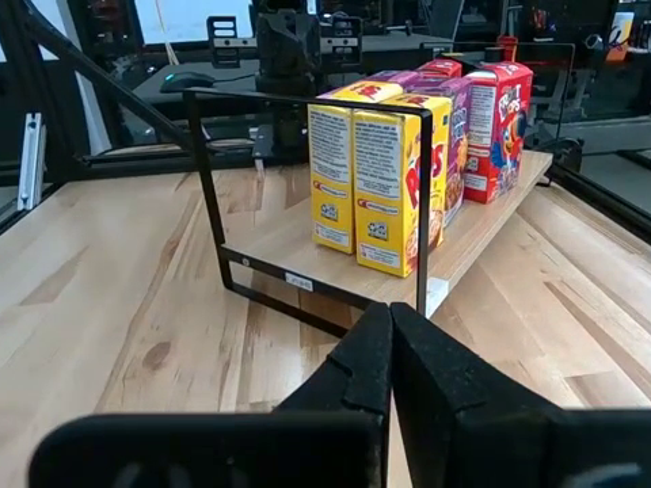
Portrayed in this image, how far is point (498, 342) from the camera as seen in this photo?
1.060ft

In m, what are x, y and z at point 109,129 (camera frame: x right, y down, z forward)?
(-1.554, -0.827, 3.258)

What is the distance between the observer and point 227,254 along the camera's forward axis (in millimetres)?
393

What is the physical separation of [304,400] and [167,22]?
10.778ft

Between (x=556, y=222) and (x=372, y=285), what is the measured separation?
0.29 meters

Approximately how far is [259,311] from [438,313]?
151 mm

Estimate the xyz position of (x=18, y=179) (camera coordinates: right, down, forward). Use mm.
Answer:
(-482, -101, 717)

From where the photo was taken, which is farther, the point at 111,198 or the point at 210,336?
the point at 111,198

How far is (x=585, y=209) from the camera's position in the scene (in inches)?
20.12

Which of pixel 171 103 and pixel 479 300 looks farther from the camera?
pixel 171 103

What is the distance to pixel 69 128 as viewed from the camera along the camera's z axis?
2.307 ft

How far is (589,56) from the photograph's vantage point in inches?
82.28

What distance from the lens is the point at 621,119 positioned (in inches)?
158.98

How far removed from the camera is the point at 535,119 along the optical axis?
350.3 cm

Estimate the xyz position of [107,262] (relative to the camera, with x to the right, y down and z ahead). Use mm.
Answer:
(-229, 19, 477)

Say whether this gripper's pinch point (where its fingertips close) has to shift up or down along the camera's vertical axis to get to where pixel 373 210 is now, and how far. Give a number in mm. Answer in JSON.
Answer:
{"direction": "up", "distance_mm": 42}

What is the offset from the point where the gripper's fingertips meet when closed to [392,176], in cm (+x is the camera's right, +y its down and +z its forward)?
(2.8, -6.4, 18.2)

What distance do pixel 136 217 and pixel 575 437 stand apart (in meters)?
0.60

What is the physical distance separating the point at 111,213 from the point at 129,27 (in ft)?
9.50

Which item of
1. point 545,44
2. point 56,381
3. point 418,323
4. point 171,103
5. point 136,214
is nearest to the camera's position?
point 418,323

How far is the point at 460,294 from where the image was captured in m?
0.38

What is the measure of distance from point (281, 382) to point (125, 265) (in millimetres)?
252

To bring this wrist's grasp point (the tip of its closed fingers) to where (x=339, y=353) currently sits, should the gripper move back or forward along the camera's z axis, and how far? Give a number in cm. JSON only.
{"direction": "back", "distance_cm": 3.2}

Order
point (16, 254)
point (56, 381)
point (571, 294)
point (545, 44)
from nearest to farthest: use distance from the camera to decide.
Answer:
point (56, 381), point (571, 294), point (16, 254), point (545, 44)

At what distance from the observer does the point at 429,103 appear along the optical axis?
0.972ft

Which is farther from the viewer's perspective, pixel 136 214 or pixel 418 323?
pixel 136 214

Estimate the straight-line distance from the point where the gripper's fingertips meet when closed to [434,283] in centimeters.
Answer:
22.0
